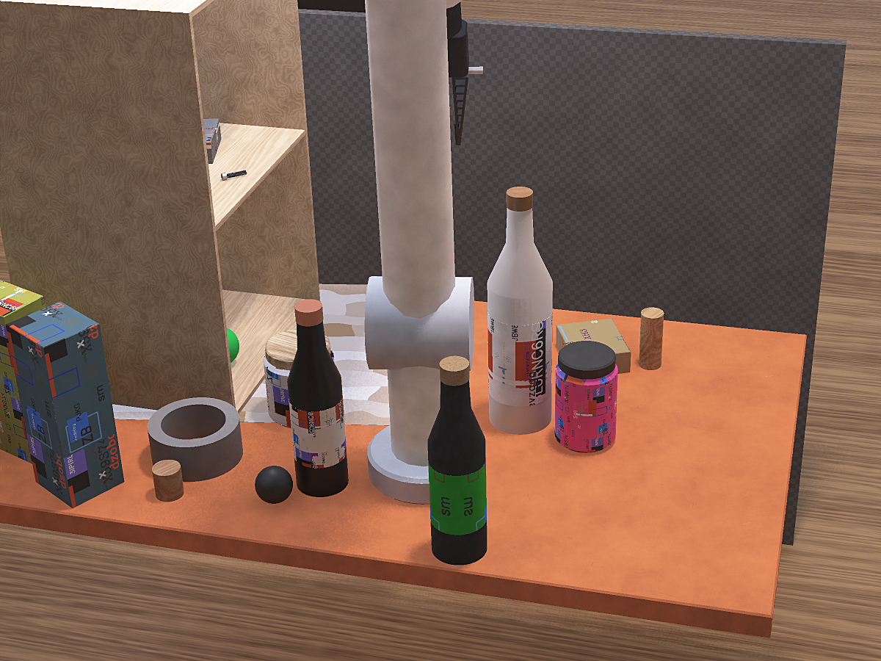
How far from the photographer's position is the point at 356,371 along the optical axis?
1.98 metres

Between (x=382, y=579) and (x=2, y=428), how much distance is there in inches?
20.05

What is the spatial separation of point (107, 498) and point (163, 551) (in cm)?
93.2

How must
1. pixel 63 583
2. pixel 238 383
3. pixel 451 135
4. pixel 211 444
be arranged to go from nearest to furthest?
pixel 211 444 → pixel 238 383 → pixel 451 135 → pixel 63 583

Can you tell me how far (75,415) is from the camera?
1.69m

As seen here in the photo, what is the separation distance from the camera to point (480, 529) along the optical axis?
1.62m

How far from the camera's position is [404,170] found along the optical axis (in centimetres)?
153.5

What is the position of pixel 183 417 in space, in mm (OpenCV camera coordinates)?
(-307, 104, 1834)

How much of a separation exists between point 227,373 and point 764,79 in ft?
3.04

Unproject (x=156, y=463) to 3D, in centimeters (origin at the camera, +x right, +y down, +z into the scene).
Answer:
(-33.1, 15.4, 178.8)

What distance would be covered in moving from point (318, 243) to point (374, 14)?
1139 mm

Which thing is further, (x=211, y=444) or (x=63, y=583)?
(x=63, y=583)

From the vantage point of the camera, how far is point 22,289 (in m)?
1.77

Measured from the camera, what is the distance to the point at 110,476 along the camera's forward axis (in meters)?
1.76

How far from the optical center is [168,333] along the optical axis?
1.85 metres

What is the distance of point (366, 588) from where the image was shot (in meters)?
2.55

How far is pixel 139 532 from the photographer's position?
5.617 ft

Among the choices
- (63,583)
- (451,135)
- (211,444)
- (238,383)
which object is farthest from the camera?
(63,583)

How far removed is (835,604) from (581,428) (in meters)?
0.91

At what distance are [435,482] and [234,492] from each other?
28.6cm

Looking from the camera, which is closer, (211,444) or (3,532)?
(211,444)

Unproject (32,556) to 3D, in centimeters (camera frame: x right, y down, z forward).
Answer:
(-70.6, 39.1, 265.6)
